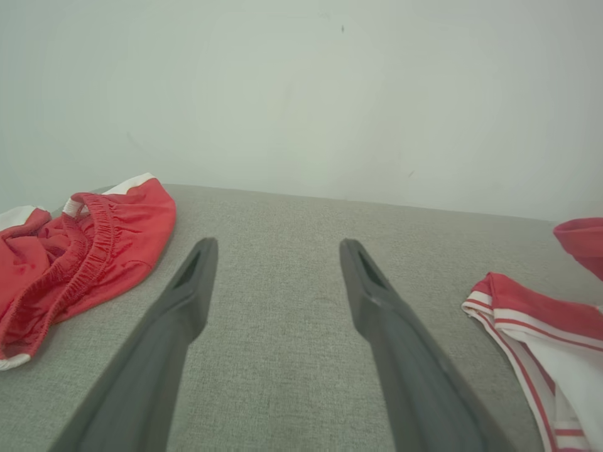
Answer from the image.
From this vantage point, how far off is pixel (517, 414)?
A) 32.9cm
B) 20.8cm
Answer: B)
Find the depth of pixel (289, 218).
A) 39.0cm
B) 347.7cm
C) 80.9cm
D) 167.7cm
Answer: A)
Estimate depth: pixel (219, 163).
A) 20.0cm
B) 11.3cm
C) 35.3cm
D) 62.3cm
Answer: D)
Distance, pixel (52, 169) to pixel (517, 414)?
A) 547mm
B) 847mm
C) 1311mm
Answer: B)
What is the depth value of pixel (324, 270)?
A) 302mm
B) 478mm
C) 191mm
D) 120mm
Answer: A)
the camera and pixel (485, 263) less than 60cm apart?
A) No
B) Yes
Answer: B)
